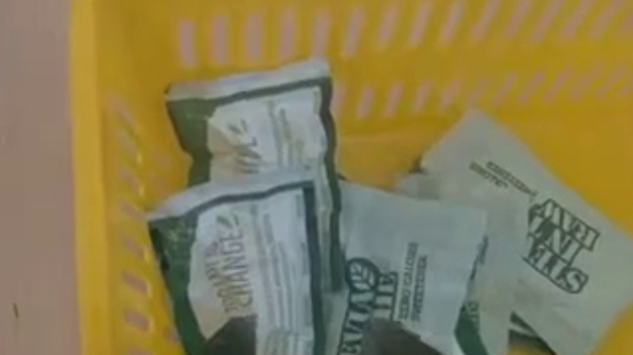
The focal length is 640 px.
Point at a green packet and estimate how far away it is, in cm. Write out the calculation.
Pixel: (235, 227)
Opposite edges: (170, 293), (318, 281)
Span in the image = sqrt((318 - 170)^2 + (293 - 281)^2) = 148 px
Real span: about 3.2 cm
Distance = focal length * real span / span in the image = 640 * 3.2 / 148 = 13.8 cm
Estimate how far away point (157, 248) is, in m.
0.133
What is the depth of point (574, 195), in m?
0.157
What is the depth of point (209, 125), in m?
0.143
